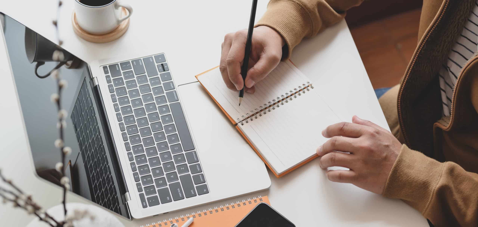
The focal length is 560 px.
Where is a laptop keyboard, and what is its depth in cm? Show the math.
Location: (154, 131)
Edges: (131, 60), (177, 200)
Apparent size = √((177 − 131)² + (200 − 60)²) = 147 px
Actual size ≈ 24.5 cm
Depth = focal length × actual size / apparent size = 560 × 24.5 / 147 = 93.3 cm
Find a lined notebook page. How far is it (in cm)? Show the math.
Location: (262, 92)
Edges: (213, 96), (307, 79)
Apparent size = √((307 − 213)² + (96 − 79)²) = 96 px
Actual size ≈ 16.9 cm
Depth = focal length × actual size / apparent size = 560 × 16.9 / 96 = 98.6 cm
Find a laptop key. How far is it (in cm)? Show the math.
Location: (181, 126)
Edges: (174, 103), (189, 150)
Apparent size = √((189 − 174)² + (150 − 103)²) = 49 px
Actual size ≈ 8.4 cm
Depth = focal length × actual size / apparent size = 560 × 8.4 / 49 = 96.0 cm
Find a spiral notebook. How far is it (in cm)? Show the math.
Location: (276, 115)
Edges: (201, 73), (323, 142)
Apparent size = √((323 − 201)² + (142 − 73)²) = 140 px
Actual size ≈ 23.9 cm
Depth = focal length × actual size / apparent size = 560 × 23.9 / 140 = 95.6 cm
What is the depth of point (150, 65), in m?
1.004
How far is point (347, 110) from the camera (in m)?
0.978
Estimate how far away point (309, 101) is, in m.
0.977
